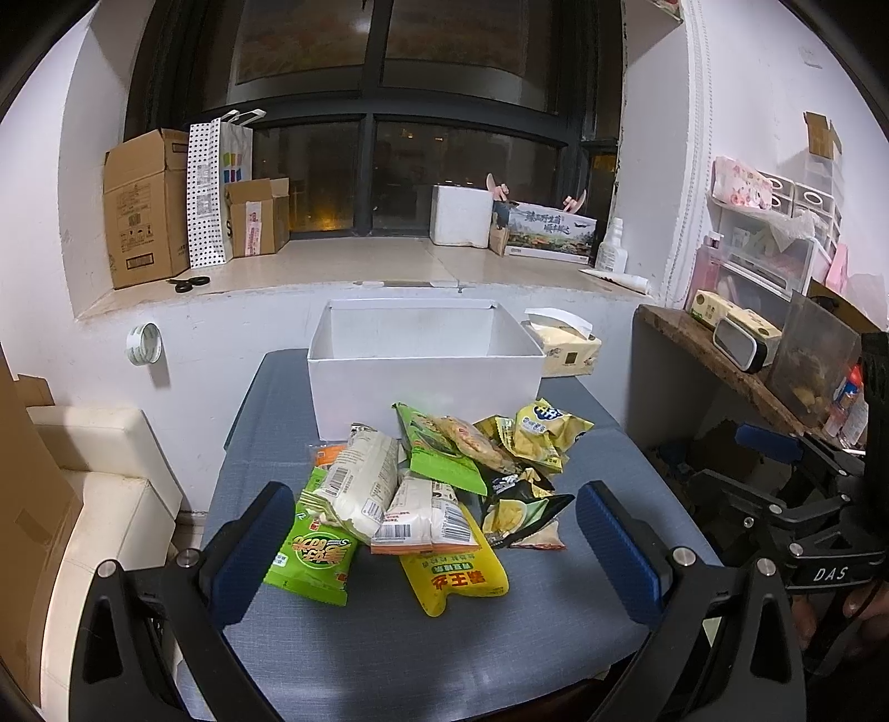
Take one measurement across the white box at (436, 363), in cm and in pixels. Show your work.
Real span ~ 28.0 cm
Opposite edges: (309, 371), (544, 358)
Apparent span = sqrt((544 - 309)**2 + (371 - 358)**2) = 235 px
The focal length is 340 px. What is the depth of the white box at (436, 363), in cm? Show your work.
Distance from the camera = focal length * real span / apparent span = 340 * 28.0 / 235 = 40.5 cm
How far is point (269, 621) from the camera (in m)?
0.217
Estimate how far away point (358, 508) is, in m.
0.247
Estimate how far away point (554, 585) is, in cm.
27.6
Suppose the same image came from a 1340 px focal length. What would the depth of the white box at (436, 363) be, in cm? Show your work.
Distance from the camera = focal length * real span / apparent span = 1340 * 28.0 / 235 = 159.7 cm
